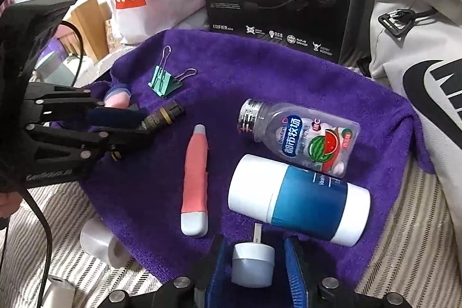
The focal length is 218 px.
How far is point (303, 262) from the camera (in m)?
0.092
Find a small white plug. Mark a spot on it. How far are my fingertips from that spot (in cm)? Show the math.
Where the fingertips would meet: at (258, 246), depth ~ 12.9 cm
Small white plug: at (253, 263), depth ~ 10.6 cm
Forward = object depth - fingertip depth = 10.6 - 12.9 = -2.3 cm
Right of the fingertips ~ -0.3 cm
Down from the fingertips ~ 0.3 cm
Total distance = sqrt(forward**2 + right**2 + down**2) = sqrt((-2.3)**2 + (-0.3)**2 + 0.3**2) = 2.3 cm
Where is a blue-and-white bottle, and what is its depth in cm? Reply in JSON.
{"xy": [299, 200], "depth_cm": 10.8}
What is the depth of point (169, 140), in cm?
17.5
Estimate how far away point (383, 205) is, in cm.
10.6
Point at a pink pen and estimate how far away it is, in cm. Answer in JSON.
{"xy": [195, 179], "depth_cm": 14.2}
